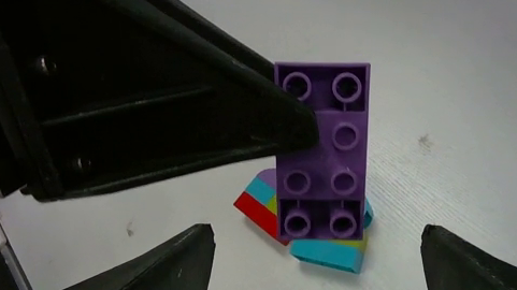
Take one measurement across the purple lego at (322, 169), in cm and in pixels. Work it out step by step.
Real span ≈ 5.8 cm
Endpoints: (322, 64), (322, 237)
Apparent span = 237 - 64 = 173 px
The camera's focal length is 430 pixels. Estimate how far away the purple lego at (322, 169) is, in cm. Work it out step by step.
Distance = focal length · real span / apparent span = 430 · 5.8 / 173 = 14.4 cm
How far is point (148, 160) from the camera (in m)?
0.130
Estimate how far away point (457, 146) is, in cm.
42.5
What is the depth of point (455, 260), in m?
0.112
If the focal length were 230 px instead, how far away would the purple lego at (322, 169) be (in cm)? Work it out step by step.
Distance = focal length · real span / apparent span = 230 · 5.8 / 173 = 7.7 cm
